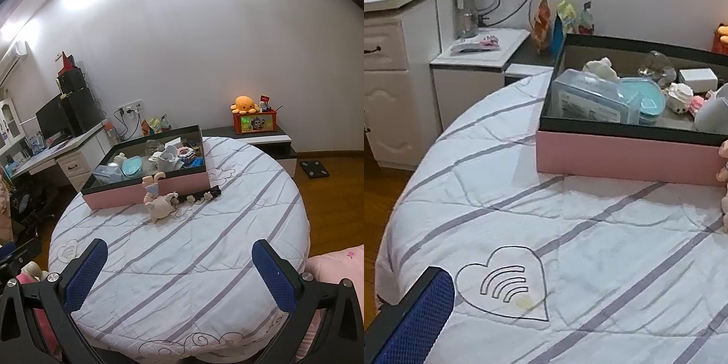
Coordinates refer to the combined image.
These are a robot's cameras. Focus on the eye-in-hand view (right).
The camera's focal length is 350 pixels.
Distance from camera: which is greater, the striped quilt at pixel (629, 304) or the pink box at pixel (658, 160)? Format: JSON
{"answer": "pink box"}
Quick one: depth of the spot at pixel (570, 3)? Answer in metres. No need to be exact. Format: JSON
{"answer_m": 1.32}
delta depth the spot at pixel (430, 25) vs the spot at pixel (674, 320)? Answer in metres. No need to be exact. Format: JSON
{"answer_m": 0.94}
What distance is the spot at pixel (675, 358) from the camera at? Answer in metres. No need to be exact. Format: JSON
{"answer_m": 0.19}
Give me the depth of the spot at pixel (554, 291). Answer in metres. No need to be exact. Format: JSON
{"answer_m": 0.23}
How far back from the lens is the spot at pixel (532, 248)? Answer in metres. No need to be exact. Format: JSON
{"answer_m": 0.26}
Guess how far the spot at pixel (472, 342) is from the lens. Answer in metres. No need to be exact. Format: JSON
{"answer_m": 0.21}
